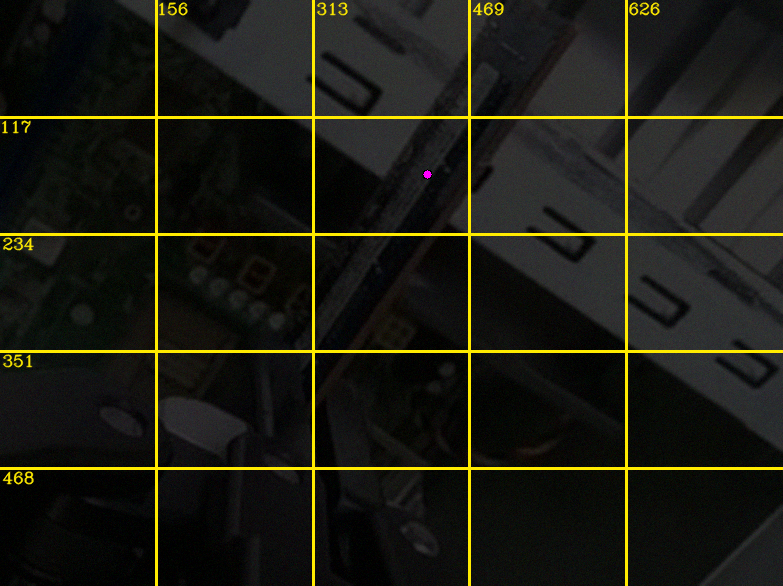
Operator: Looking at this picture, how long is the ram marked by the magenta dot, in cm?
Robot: The longest side of the ram marked by the magenta dot is approximately 5 cm.
